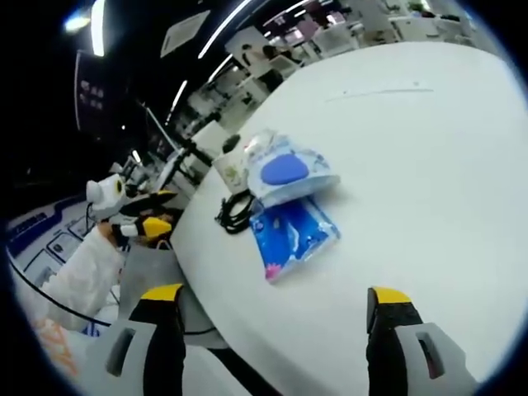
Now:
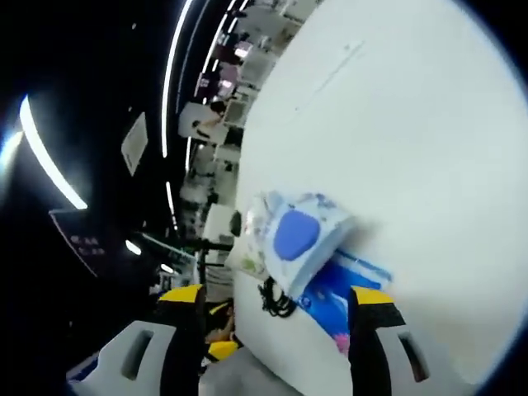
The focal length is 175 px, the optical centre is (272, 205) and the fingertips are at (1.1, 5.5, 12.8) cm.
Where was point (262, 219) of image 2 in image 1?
[262, 149]
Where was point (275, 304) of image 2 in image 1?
[230, 218]
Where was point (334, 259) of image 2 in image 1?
[302, 201]
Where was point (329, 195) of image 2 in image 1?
[328, 160]
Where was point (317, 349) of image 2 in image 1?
[245, 271]
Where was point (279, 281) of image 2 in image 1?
[254, 192]
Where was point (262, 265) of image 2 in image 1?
[242, 179]
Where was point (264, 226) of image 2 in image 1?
[260, 154]
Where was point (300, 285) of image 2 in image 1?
[267, 203]
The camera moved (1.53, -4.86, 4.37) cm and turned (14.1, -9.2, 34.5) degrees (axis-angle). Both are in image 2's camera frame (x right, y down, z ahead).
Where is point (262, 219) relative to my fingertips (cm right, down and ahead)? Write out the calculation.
In image 1: (262, 149)
Lens distortion: too large to triangulate
Depth ≈ 36.0 cm
Right of the camera = (x − centre x) × depth / focal length = (262 − 272) × 36.0 / 175 = -2.1 cm
Down from the camera = (y − centre y) × depth / focal length = (219 − 205) × 36.0 / 175 = 2.9 cm
From the fingertips = (right, down, depth) − fingertips = (-2.1, 2.9, 36.0) − (1.1, 5.5, 12.8) = (-3.2, -2.6, 23.2) cm
Would the fingertips close on that exact spot? no
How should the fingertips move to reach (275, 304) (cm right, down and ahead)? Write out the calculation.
In image 1: (230, 218)
Lens distortion: too large to triangulate
Depth ≈ 29.4 cm
Right of the camera ≈ 0.6 cm
Down from the camera ≈ 18.9 cm
From the fingertips = (right, down, depth) − fingertips = (0.6, 18.9, 29.4) − (1.1, 5.5, 12.8) = (-0.5, 13.4, 16.6) cm
Would the fingertips close on that exact spot? no
